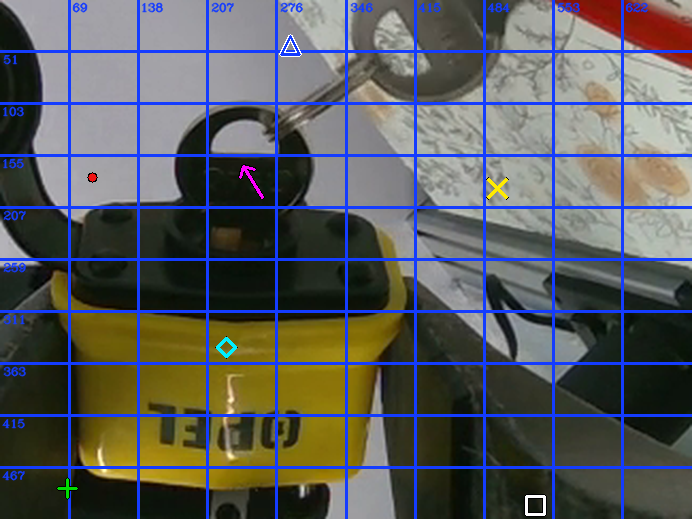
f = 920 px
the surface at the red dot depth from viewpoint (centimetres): 70.8
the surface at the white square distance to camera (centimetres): 7.0
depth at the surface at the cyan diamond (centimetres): 12.3
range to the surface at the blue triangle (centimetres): 74.3
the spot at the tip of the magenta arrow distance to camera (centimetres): 12.7
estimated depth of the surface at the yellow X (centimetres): 57.4
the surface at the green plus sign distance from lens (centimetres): 11.9
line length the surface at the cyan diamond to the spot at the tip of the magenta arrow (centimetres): 2.5
